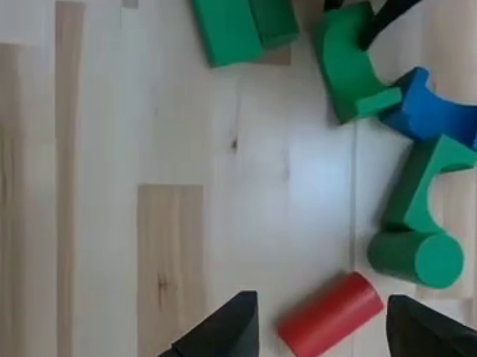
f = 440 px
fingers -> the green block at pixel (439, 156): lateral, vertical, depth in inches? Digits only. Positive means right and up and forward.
3, 0, 7
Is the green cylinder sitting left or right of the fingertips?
right
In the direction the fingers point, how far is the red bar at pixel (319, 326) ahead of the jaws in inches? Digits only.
5
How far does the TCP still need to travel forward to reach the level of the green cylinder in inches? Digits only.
4
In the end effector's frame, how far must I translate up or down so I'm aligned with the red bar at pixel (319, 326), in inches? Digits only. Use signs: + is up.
-3
